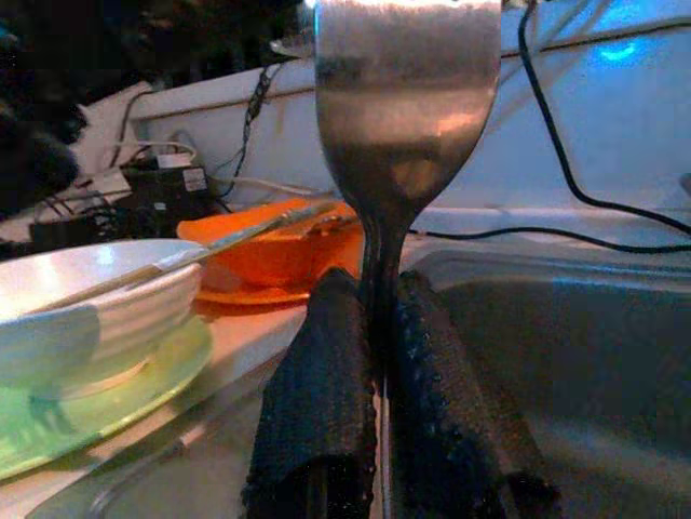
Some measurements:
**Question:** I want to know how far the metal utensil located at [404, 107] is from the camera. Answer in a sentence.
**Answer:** The camera depth at the metal utensil located at [404, 107] is 94mm.

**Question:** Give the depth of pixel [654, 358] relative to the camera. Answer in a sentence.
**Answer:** The camera is separated from pixel [654, 358] by 333mm.

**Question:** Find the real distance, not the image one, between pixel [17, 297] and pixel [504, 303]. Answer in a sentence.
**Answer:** Going straight from pixel [17, 297] to pixel [504, 303] covers 369mm.

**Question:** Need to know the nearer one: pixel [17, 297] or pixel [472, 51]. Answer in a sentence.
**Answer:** Of pixel [17, 297] and pixel [472, 51], the camera is closer to pixel [472, 51].

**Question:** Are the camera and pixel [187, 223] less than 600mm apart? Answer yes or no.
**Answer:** yes

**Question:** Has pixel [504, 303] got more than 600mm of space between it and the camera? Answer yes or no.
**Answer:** no

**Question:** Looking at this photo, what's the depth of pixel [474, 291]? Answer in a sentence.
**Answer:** Pixel [474, 291] is at a depth of 386mm.

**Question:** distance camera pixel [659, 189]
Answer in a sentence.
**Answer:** The camera is separated from pixel [659, 189] by 383mm.

